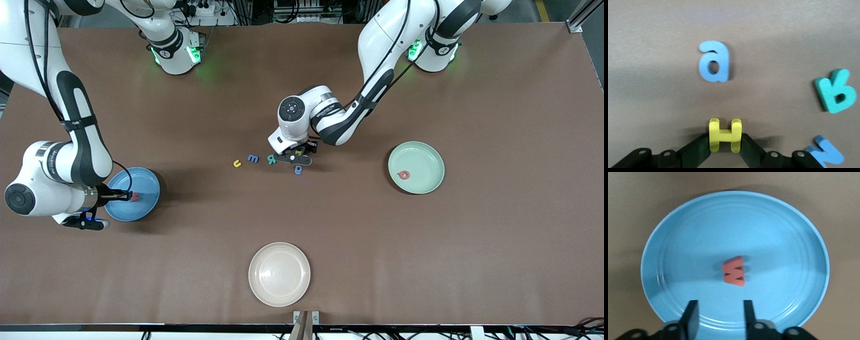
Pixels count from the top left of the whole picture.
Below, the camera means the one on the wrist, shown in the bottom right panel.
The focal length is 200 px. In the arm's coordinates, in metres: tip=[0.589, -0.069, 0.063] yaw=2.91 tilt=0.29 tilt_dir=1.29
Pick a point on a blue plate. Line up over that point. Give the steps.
Blue plate: at (783, 247)
Spot straight below the gripper: (724, 272)
Offset right in the picture ≈ 0.064 m
Offset up in the picture ≈ 0.026 m
Picture right, in the arm's axes = (cos(yaw), sin(yaw)) = (cos(2.91), sin(2.91)) = (-0.973, 0.230)
Picture up, in the arm's axes = (-sin(yaw), cos(yaw)) = (-0.230, -0.973)
Move = offset right × picture right + offset up × picture up = 0.064 × (-0.973, 0.230) + 0.026 × (-0.230, -0.973) = (-0.068, -0.011) m
Goal = tip + move = (0.589, -0.069) + (-0.068, -0.011) = (0.521, -0.080) m
Distance to move = √((-0.068)² + (-0.011)²) = 0.069 m
Lined up to begin with (within 0.02 m)? 0.069 ≥ 0.02, so no
